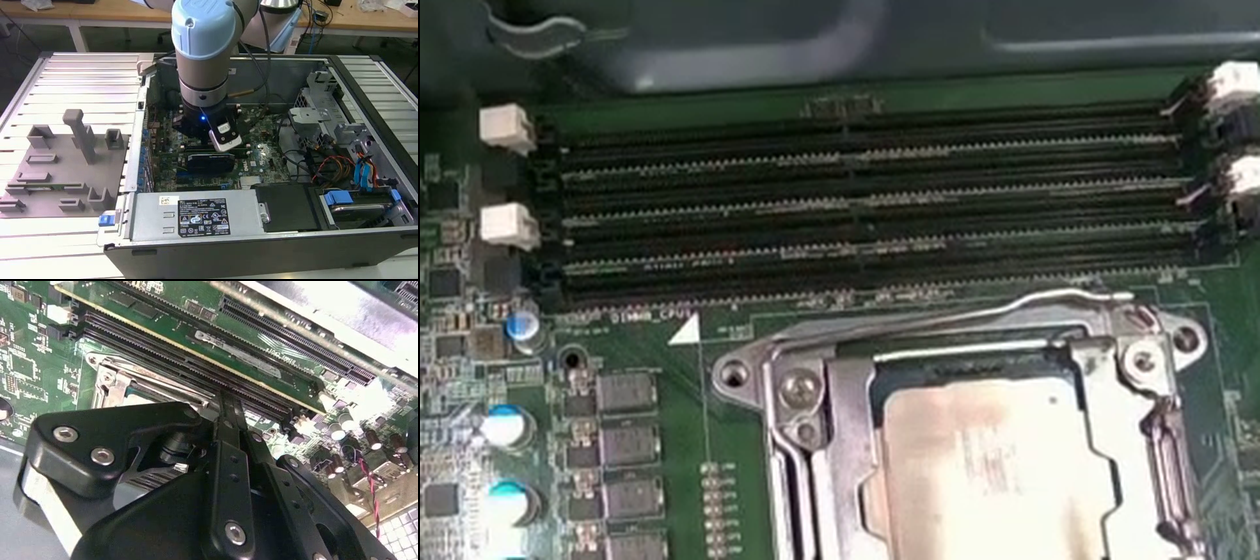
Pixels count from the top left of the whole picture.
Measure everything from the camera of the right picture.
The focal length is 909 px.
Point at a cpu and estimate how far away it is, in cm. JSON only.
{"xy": [1000, 497], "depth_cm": 17.5}
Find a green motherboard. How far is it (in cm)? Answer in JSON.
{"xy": [645, 280], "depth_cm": 18.4}
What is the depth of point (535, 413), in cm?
18.2
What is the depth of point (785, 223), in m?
0.188
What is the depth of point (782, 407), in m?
0.179
